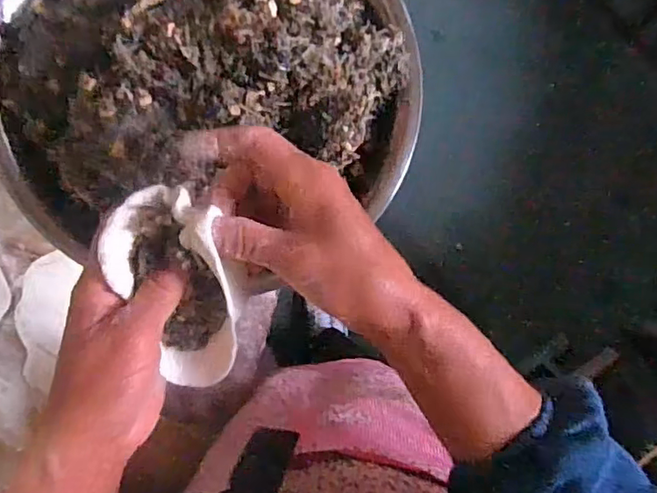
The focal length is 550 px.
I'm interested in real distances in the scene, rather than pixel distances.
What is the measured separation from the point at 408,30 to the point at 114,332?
1.048 feet

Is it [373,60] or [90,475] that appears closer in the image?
[90,475]

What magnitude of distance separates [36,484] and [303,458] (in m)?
0.196

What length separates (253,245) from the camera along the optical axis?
0.908 ft

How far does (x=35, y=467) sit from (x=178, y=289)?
10.6 centimetres

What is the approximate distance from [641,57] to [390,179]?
3.505 feet

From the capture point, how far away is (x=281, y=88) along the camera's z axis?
363 mm

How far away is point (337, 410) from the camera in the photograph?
50.8cm

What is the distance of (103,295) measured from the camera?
0.283 meters

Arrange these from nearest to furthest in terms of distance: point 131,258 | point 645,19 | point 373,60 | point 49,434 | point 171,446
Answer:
point 49,434 < point 131,258 < point 373,60 < point 171,446 < point 645,19

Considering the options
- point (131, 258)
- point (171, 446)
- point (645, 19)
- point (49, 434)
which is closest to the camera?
point (49, 434)

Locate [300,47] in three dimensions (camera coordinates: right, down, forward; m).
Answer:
(-0.019, -0.134, 0.374)

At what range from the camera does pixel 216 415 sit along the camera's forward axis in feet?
1.940

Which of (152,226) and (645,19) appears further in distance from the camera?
(645,19)

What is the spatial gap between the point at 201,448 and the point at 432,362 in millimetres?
383

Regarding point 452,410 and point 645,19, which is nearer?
point 452,410

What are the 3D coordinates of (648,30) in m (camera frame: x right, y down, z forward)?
(0.694, -0.469, 1.202)

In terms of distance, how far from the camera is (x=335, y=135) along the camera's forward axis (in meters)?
0.381

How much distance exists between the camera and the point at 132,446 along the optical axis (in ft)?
0.956

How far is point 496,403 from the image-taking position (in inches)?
11.22

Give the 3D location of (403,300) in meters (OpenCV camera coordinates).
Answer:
(0.037, 0.027, 0.275)

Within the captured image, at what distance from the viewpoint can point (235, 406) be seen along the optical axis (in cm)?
59.7

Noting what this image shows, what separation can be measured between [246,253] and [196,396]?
1.190ft
